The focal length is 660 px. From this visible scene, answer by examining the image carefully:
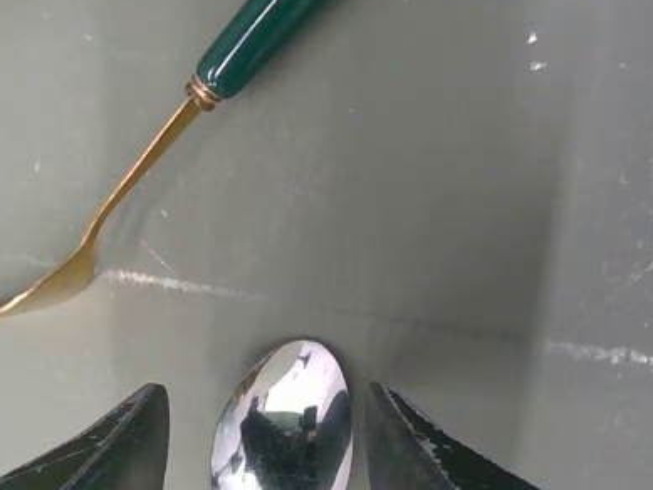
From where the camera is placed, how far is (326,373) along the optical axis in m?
0.153

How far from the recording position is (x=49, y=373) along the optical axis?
7.06 inches

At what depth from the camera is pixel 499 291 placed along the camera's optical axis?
14.3 centimetres

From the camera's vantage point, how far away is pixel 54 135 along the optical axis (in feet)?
0.541

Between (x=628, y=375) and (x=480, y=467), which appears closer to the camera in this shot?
(x=480, y=467)

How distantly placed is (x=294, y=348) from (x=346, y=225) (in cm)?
3.2

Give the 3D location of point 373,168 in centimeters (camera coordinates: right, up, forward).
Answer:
(1.0, 1.6, 14.5)

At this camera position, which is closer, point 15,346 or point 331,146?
point 331,146

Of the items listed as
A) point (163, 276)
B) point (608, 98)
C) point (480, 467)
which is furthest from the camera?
point (163, 276)

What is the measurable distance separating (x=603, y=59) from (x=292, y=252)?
7.4 centimetres

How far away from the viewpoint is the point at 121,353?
6.75 inches

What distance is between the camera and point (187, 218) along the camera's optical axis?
0.159 metres

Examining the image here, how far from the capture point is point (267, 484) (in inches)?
5.78

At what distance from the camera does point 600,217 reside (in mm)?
135

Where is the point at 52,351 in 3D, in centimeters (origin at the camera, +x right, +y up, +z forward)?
(-7.7, -3.0, 17.8)

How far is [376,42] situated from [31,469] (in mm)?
104

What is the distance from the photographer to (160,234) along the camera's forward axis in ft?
0.531

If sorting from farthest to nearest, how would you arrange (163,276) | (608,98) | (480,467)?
(163,276)
(608,98)
(480,467)

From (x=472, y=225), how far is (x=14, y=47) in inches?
4.72

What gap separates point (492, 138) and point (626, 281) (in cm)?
4.0

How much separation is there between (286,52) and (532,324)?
3.10 inches

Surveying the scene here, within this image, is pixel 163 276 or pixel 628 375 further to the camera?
pixel 163 276

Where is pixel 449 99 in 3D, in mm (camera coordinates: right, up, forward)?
(25, 29, 139)
